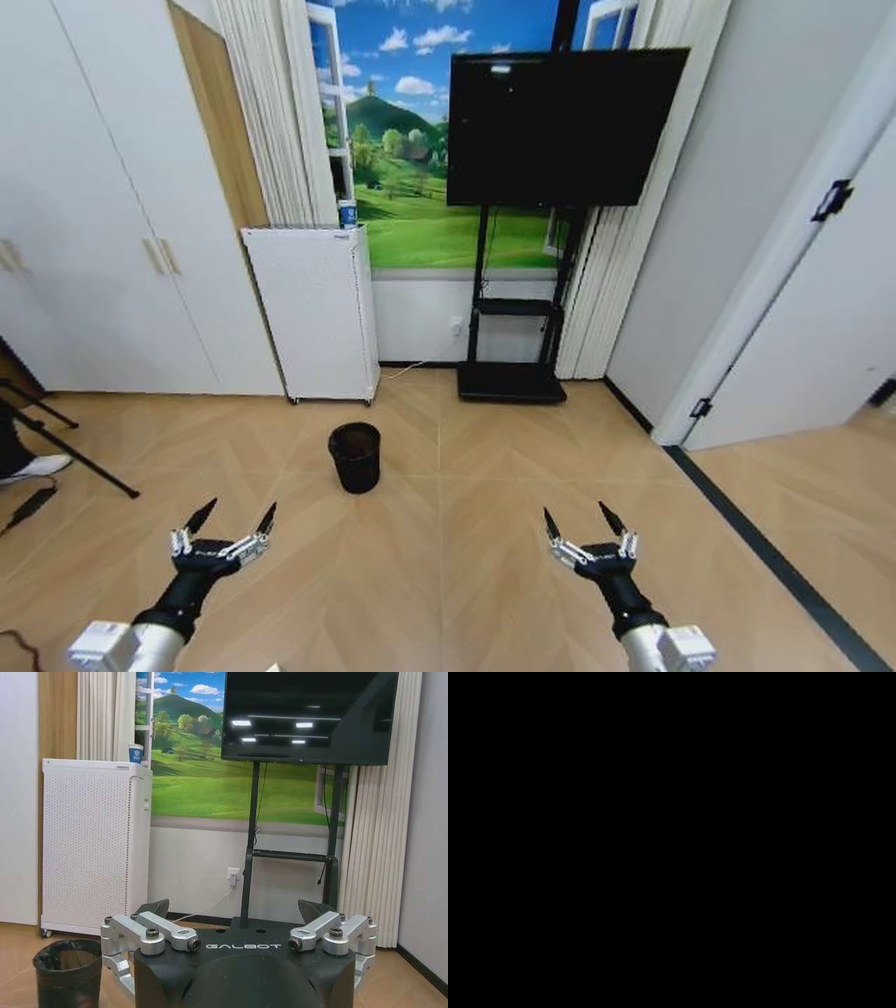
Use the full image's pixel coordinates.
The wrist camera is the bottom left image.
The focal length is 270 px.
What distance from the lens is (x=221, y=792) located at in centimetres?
191.4

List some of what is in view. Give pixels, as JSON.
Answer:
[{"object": "bin", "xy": [68, 973]}]

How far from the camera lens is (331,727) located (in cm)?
155.5

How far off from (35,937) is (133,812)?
0.967m

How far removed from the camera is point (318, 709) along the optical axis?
1.554m

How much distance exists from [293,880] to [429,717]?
4.143ft

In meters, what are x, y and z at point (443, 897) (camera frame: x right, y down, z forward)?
(1.135, 0.277, 1.380)

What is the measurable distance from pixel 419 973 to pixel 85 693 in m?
2.665

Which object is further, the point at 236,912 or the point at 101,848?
the point at 236,912

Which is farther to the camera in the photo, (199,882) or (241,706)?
(199,882)

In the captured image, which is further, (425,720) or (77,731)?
(77,731)

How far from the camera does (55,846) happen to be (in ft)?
5.134

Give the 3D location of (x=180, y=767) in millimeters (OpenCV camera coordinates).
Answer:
(-275, -533, 1928)

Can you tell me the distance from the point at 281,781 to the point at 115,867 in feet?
3.899

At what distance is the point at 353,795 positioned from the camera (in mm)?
1707

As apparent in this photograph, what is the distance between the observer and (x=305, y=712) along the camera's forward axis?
1564 millimetres

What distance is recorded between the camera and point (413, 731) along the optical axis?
161.4 centimetres

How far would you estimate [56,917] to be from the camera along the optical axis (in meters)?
1.607
